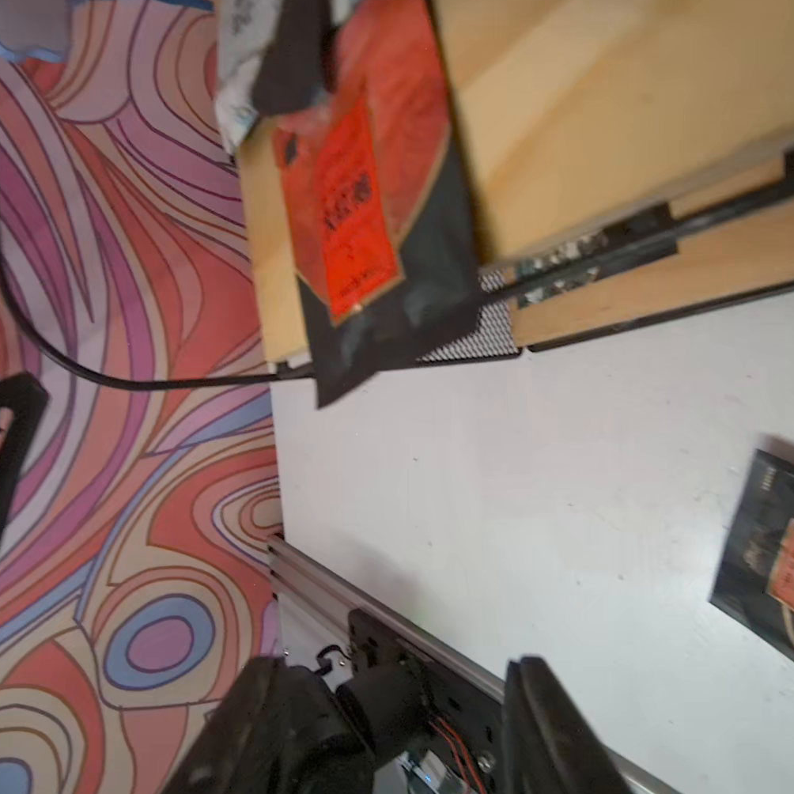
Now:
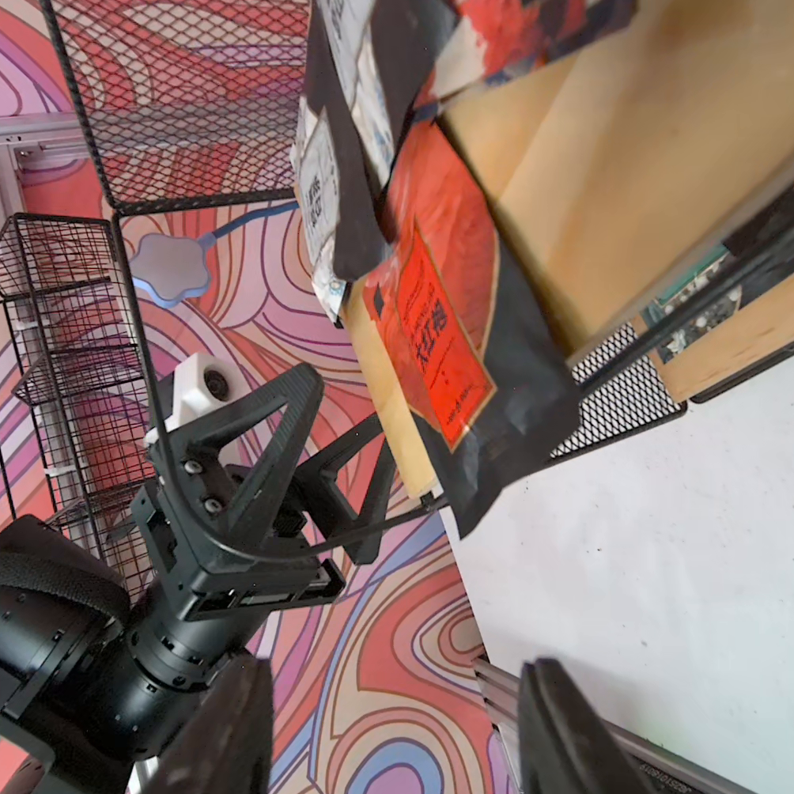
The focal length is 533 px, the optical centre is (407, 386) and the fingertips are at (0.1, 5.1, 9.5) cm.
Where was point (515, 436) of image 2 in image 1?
[405, 327]
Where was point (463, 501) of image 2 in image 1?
[330, 375]
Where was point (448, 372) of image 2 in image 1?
[355, 248]
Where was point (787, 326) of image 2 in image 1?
[621, 308]
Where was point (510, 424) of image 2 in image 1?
[404, 314]
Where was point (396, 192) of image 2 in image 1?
[349, 38]
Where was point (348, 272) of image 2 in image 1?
[266, 104]
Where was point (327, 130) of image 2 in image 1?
out of view
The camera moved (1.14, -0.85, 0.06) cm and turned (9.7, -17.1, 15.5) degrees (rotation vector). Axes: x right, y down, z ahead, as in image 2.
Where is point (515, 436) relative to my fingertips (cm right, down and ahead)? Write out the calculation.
In image 1: (405, 327)
Lens distortion: small
Corrected for the turn = (405, 327) rotated by (-9.7, 17.1, -15.5) degrees = (563, 397)
Parallax in x = 563 − 515 = 48 px
Pixels from centre = 563 − 407 = 156 px
Depth = (focal length × move right − pixels from centre × move ahead) ÷ parallax = (533 × 1.14 − 156 × 0.06) ÷ 48 = (607.62 − 9.36) ÷ 48 = 598.26 ÷ 48 = 12.5 cm
Right of the camera = (x − centre x) × depth ÷ focal length = (515 − 407) × 12.5 ÷ 533 = 2.5 cm
Down from the camera = (y − centre y) × depth ÷ focal length = (436 − 386) × 12.5 ÷ 533 = 1.2 cm
From the fingertips = (right, down, depth) − fingertips = (2.5, 1.2, 12.5) − (0.1, 5.1, 9.5) = (2.4, -3.9, 3.0) cm
Between the fingers? no
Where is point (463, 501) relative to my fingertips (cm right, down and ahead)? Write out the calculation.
In image 1: (330, 375)
Lens distortion: small
Corrected for the turn = (330, 375) rotated by (-9.7, 17.1, -15.5) degrees = (501, 465)
Parallax in x = 501 − 463 = 38 px
Pixels from centre = 501 − 407 = 94 px
Depth = (focal length × move right − pixels from centre × move ahead) ÷ parallax = (533 × 1.14 − 94 × 0.06) ÷ 38 = (607.62 − 5.64) ÷ 38 = 601.98 ÷ 38 = 15.8 cm
Right of the camera ≈ 1.6 cm
Down from the camera ≈ 3.2 cm
From the fingertips = (right, down, depth) − fingertips = (1.6, 3.2, 15.8) − (0.1, 5.1, 9.5) = (1.5, -1.9, 6.3) cm
Between the fingers? no
